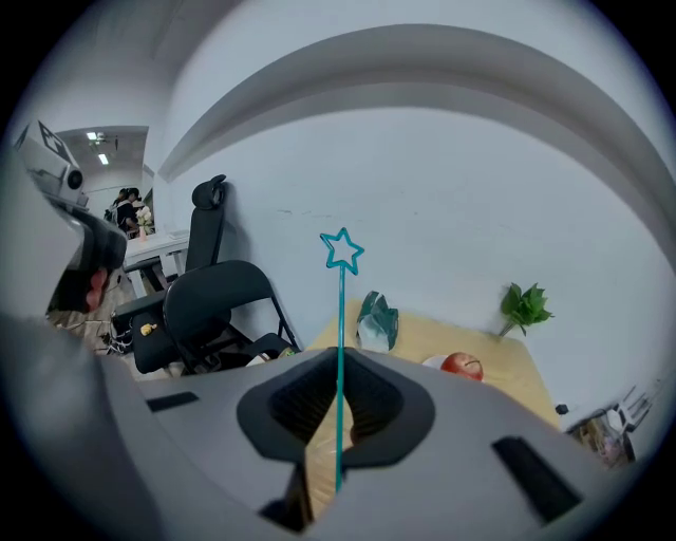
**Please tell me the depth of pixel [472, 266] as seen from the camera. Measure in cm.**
I'd say 36.7 cm.

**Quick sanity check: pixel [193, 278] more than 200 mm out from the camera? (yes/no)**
yes

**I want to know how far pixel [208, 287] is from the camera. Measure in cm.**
About 50.0 cm.

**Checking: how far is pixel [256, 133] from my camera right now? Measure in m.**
Depth: 0.540 m.

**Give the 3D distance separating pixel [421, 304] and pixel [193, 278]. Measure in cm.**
roughly 78.9 cm

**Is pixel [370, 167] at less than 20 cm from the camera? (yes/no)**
no

